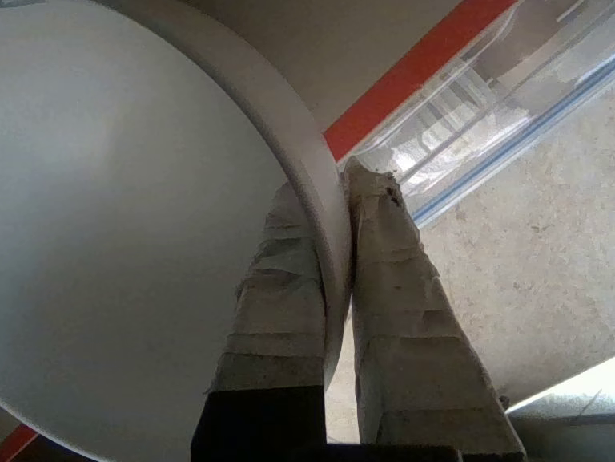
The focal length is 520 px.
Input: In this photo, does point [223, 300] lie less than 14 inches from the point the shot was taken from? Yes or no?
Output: yes
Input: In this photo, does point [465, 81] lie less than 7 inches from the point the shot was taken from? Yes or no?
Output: no
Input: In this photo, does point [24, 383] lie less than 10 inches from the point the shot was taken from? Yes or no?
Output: yes
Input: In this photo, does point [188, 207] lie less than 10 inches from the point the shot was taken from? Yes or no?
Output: yes
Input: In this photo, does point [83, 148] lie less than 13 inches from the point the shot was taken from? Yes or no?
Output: yes
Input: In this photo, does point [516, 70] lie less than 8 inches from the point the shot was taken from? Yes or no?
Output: no
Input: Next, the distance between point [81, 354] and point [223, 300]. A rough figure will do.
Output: They're about 2 inches apart.
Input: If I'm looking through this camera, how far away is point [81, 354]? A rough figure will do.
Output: It's about 7 inches away.
